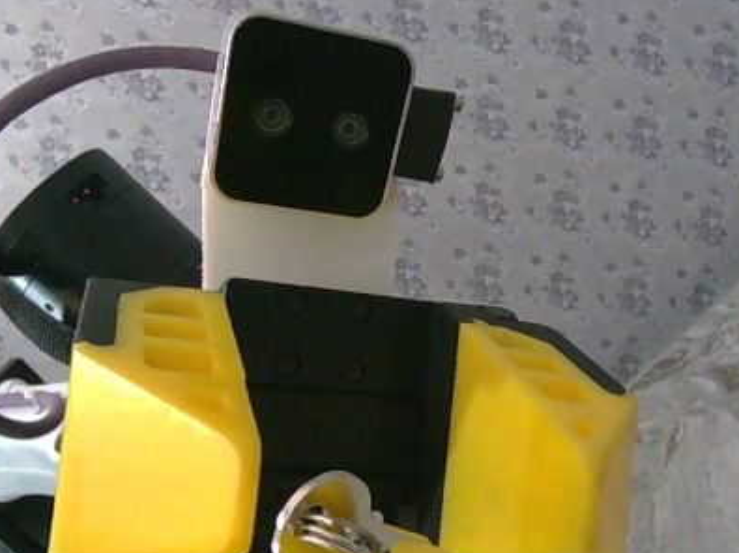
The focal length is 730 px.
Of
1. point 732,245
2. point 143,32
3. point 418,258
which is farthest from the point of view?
point 732,245

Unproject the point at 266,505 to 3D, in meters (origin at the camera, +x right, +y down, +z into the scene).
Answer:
(-0.024, 0.053, 0.168)

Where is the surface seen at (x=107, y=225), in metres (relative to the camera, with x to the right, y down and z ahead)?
(-0.084, -0.016, 0.235)

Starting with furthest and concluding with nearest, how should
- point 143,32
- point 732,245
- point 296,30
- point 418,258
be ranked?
point 732,245, point 418,258, point 143,32, point 296,30

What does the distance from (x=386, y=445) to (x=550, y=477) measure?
0.221ft

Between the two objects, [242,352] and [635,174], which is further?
[635,174]

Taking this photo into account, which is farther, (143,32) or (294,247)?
(143,32)

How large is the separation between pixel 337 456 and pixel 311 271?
0.150 ft

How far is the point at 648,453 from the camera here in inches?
25.47

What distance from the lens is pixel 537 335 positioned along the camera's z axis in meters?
0.16

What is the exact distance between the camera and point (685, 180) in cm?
80.9

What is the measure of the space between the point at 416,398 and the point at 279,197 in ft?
0.20

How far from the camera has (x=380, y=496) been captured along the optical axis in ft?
0.58

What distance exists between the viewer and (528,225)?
31.10 inches

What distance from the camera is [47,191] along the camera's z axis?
0.750 feet

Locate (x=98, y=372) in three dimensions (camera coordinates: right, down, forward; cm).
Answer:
(-3.9, 1.4, 10.5)

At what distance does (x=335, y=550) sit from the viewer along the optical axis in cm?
8.8

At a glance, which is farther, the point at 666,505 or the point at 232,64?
the point at 666,505

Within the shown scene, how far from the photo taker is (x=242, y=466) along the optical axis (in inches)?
3.58

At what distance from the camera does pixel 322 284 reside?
7.18 inches

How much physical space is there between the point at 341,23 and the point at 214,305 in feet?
2.12

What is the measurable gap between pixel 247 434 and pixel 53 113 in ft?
2.29

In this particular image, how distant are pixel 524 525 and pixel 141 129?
2.201 ft
